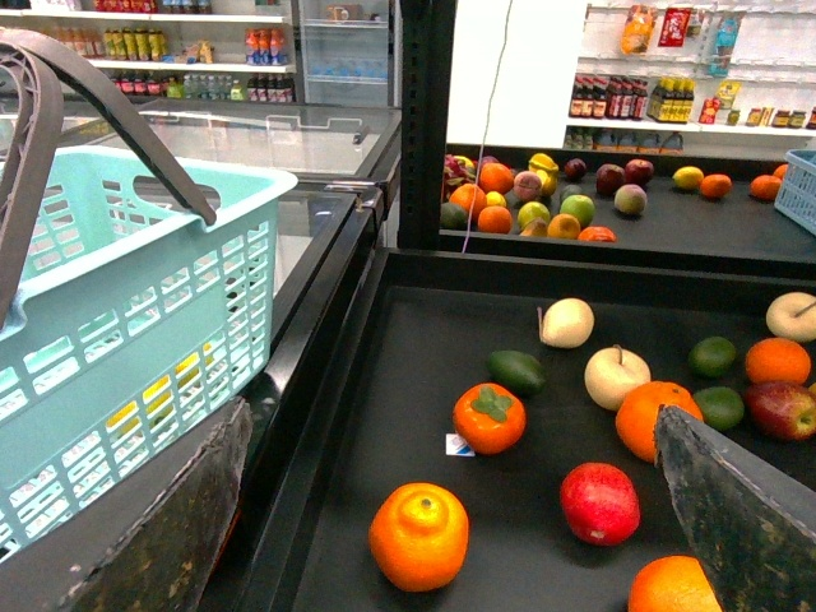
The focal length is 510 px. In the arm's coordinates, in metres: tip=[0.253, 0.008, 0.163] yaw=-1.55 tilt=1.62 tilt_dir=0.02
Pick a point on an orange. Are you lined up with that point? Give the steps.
Orange: pixel (418, 534)
Spot straight below the gripper: below the picture
Gap right in the picture: about 0.014 m
Gap up in the picture: about 0.229 m
Picture right, in the arm's axes = (cos(yaw), sin(yaw)) = (cos(-1.55), sin(-1.55)) = (0.021, -1.000)
Picture up, in the arm's axes = (-sin(yaw), cos(yaw)) = (1.000, 0.021)
Move = gap right * picture right + gap up * picture up = 0.014 * (0.021, -1.000) + 0.229 * (1.000, 0.021) = (0.229, -0.009) m
Goal = tip + move = (0.253, 0.008) + (0.229, -0.009) = (0.482, -0.001) m
Distance to move = sqrt(0.229^2 + (-0.009)^2) = 0.229 m
Lined up (within 0.02 m)? 0.229 >= 0.02, so no
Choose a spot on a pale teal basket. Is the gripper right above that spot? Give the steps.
Pale teal basket: pixel (128, 295)
Spot straight below the gripper: below the picture
Gap right in the picture: about -0.167 m
Gap up in the picture: about 0.186 m
Picture right, in the arm's axes = (cos(yaw), sin(yaw)) = (cos(-1.55), sin(-1.55)) = (0.021, -1.000)
Picture up, in the arm's axes = (-sin(yaw), cos(yaw)) = (1.000, 0.021)
Move = gap right * picture right + gap up * picture up = -0.167 * (0.021, -1.000) + 0.186 * (1.000, 0.021) = (0.182, 0.171) m
Goal = tip + move = (0.253, 0.008) + (0.182, 0.171) = (0.435, 0.179) m
Distance to move = sqrt(0.182^2 + 0.171^2) = 0.250 m
Lined up (within 0.02 m)? 0.250 >= 0.02, so no
